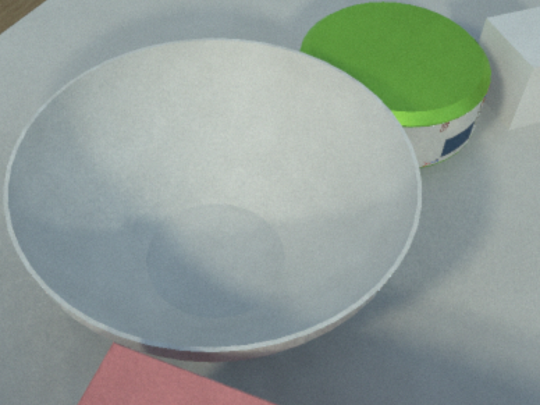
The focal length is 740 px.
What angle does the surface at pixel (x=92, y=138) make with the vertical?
34°
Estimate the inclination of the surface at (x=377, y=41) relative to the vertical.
90°
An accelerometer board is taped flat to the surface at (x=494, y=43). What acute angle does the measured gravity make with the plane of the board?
0°
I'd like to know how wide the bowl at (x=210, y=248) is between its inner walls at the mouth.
13.7 cm
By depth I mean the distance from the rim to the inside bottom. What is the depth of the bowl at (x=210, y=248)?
5.3 cm
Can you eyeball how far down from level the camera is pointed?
50°
